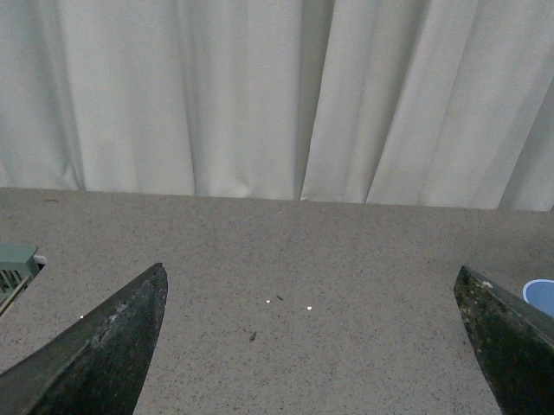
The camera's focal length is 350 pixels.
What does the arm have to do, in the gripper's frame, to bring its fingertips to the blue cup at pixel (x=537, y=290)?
right by 271 millimeters / down by 189 millimeters / forward by 198 millimeters

